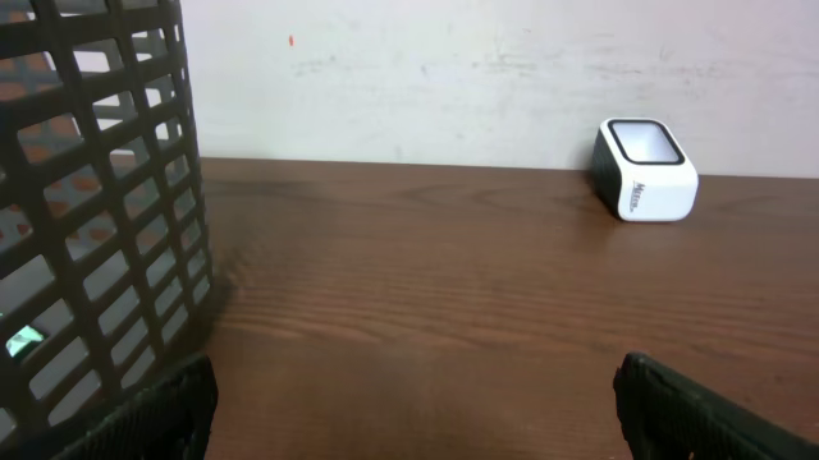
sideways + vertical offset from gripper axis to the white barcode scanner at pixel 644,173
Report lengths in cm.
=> 25 centimeters to the right / 7 centimeters down
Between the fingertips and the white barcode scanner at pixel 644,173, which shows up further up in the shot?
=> the white barcode scanner at pixel 644,173
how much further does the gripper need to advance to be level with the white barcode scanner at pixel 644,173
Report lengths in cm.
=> 36 centimeters
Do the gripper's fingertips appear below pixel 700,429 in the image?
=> no
